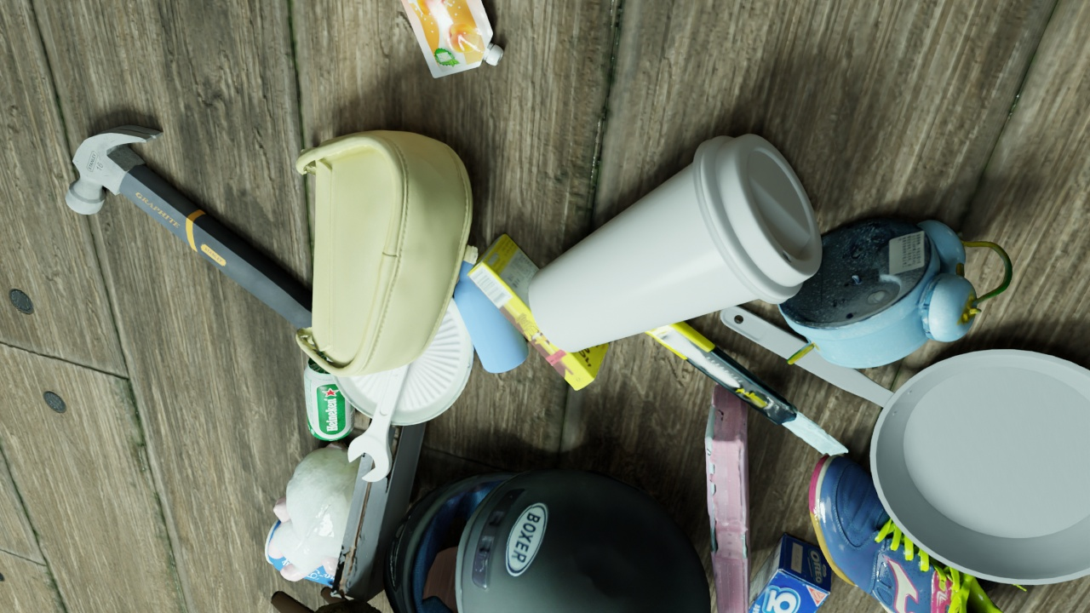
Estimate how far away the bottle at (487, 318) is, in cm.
74.2
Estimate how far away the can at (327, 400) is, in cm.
86.9
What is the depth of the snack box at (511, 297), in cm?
71.9
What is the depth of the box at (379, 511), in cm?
84.0
